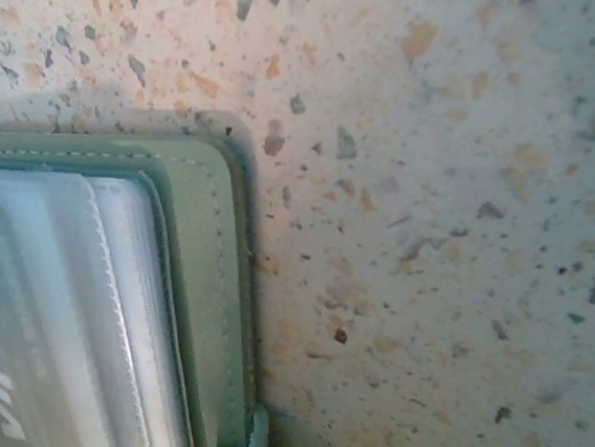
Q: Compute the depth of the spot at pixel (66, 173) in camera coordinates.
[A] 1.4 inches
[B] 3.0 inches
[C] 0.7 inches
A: [B] 3.0 inches
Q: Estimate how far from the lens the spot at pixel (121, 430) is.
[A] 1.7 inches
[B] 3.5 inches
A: [B] 3.5 inches
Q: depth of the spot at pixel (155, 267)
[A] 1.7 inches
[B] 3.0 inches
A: [B] 3.0 inches
